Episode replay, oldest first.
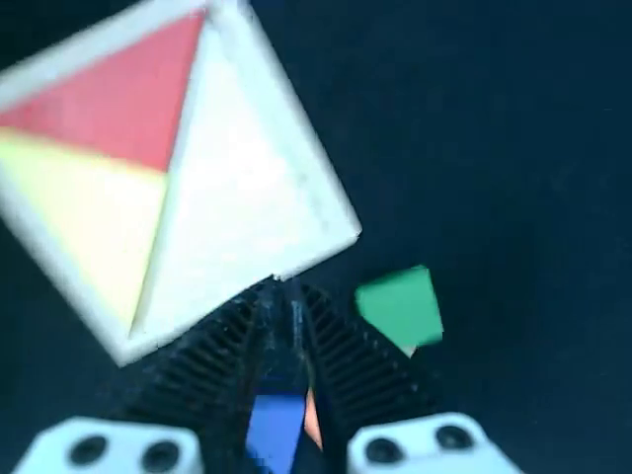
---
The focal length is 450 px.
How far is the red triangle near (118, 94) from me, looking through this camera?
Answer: 172 millimeters.
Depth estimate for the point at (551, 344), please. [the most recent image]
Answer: 250 millimeters.
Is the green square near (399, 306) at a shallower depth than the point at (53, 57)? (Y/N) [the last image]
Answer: N.
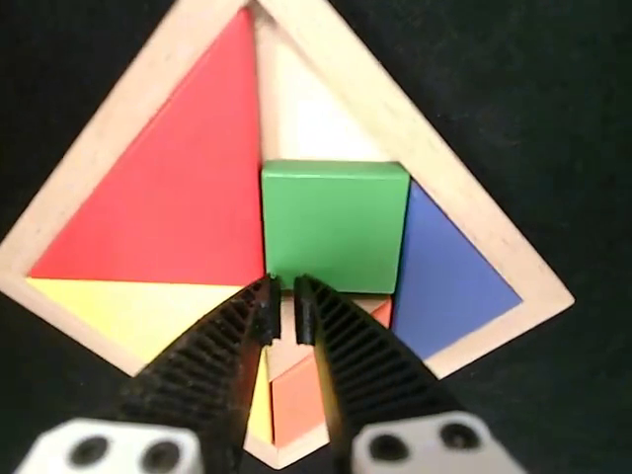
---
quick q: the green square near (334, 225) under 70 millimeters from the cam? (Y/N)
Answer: N.
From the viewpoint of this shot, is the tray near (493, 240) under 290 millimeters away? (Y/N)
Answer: Y.
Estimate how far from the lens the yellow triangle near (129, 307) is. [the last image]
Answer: 136 millimeters.
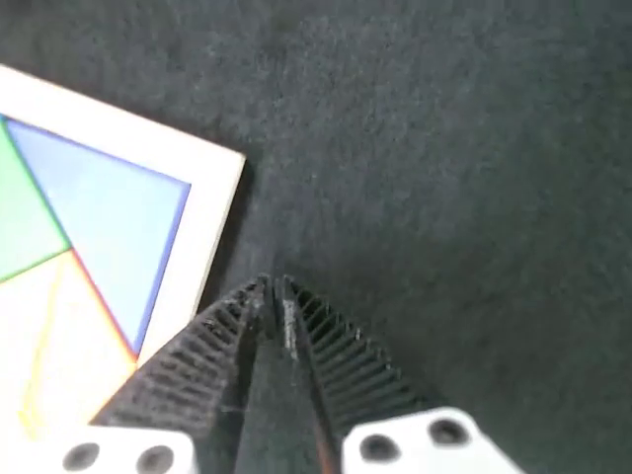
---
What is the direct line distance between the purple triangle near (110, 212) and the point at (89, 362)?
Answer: 44 millimeters.
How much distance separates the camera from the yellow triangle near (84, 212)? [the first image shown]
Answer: 180 millimeters.
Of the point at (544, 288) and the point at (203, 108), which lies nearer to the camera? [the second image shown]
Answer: The point at (203, 108).
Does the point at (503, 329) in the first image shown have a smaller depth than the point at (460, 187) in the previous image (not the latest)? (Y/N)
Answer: N.
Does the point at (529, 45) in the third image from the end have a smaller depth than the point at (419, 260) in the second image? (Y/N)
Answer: N.
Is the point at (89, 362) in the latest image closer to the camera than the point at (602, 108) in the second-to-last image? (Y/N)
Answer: N.
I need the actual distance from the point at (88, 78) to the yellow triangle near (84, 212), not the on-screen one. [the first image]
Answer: 52 millimeters.
